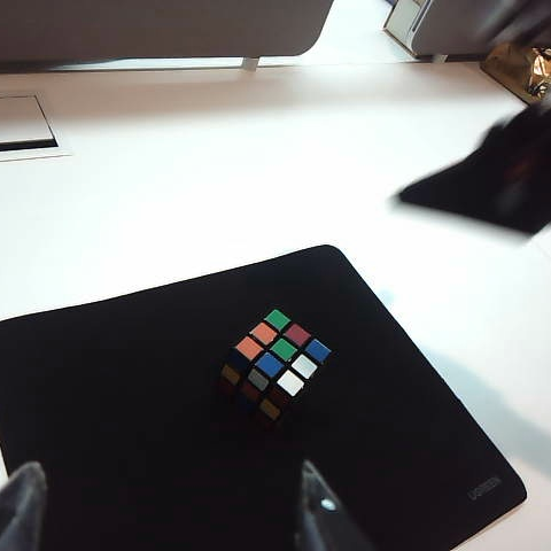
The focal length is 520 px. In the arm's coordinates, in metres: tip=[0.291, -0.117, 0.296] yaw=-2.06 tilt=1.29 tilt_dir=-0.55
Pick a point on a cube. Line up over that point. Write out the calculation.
Cube: at (270, 365)
Going straight down, the gripper lands: below the image
Offset right in the image ≈ 0.085 m
Offset up in the image ≈ 0.178 m
Image right, in the arm's axes = (cos(yaw), sin(yaw)) = (cos(-2.06), sin(-2.06)) = (-0.470, -0.883)
Image up, in the arm's axes = (-sin(yaw), cos(yaw)) = (0.883, -0.470)
Move = offset right × image right + offset up × image up = 0.085 × (-0.470, -0.883) + 0.178 × (0.883, -0.470) = (0.117, -0.159) m
New position = tip + move = (0.291, -0.117) + (0.117, -0.159) = (0.408, -0.276) m
Distance to move = √(0.117² + (-0.159)²) = 0.197 m
Already lined up (within 0.02 m)? 0.197 ≥ 0.02, so no
